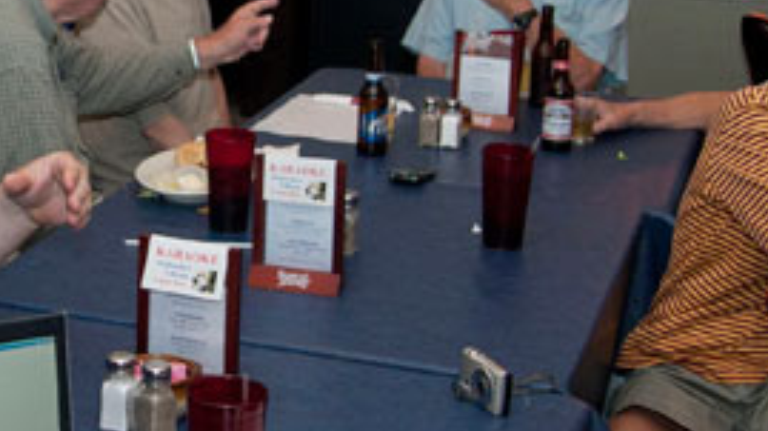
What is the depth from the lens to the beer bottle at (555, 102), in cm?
351.0
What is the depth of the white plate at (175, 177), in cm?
299.4
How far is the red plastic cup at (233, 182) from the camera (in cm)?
275.8
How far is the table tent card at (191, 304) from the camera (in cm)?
209.2
